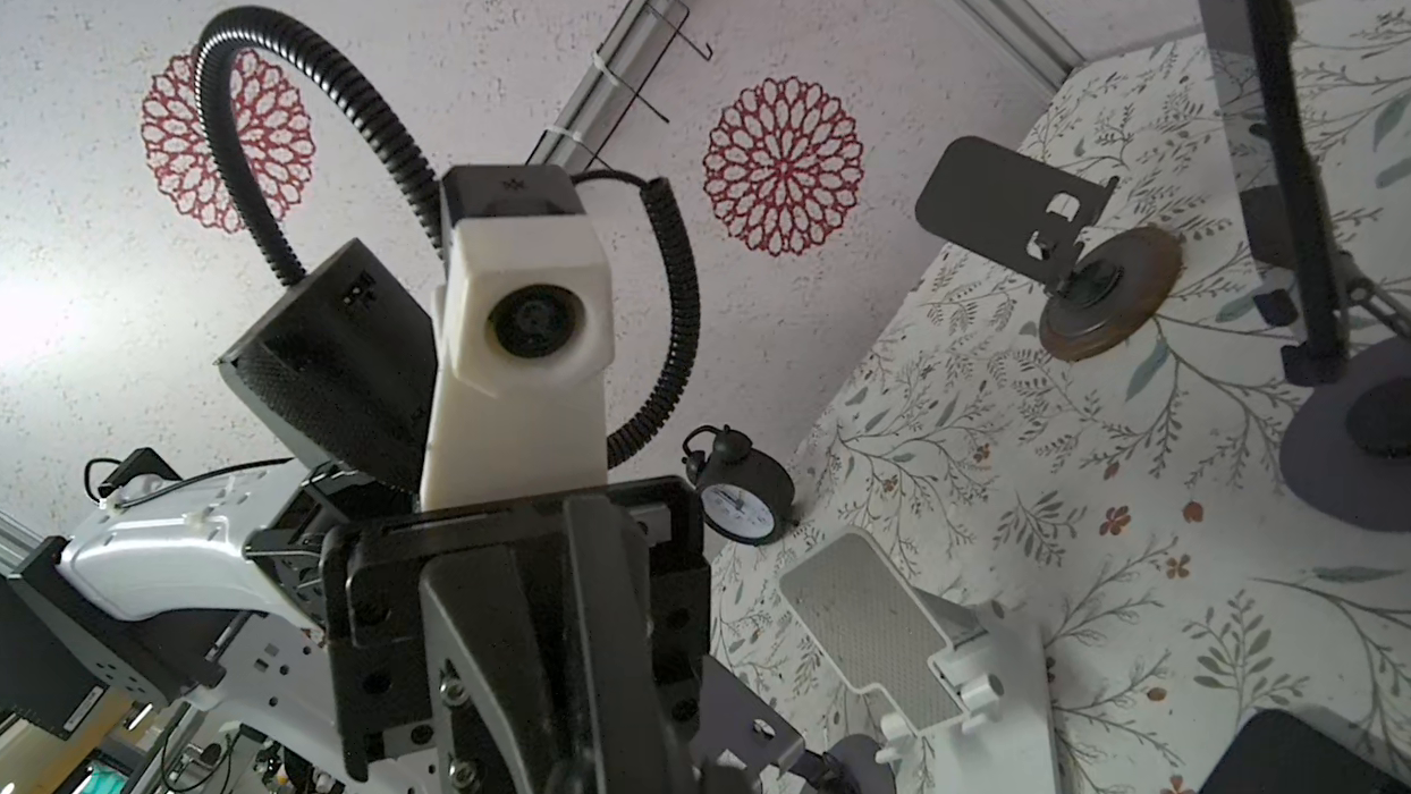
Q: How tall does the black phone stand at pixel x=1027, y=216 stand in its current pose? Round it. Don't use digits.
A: Twelve centimetres
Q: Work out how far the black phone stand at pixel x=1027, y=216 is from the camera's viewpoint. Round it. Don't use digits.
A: Forty-six centimetres
